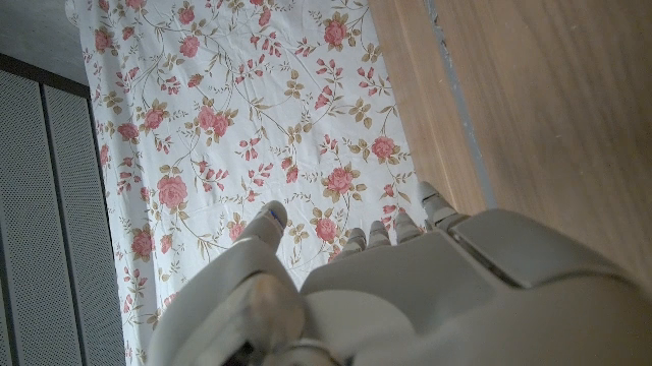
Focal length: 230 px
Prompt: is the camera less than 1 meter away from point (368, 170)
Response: yes

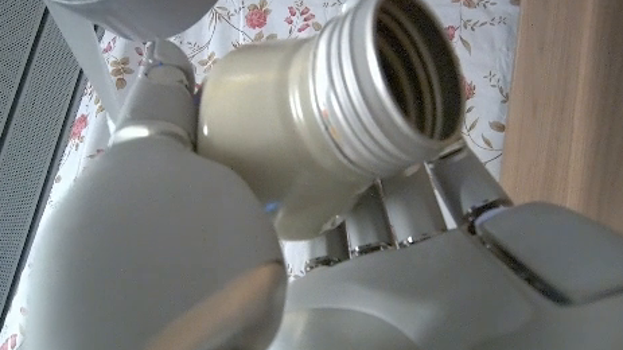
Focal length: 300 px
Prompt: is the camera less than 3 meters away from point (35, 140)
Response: yes

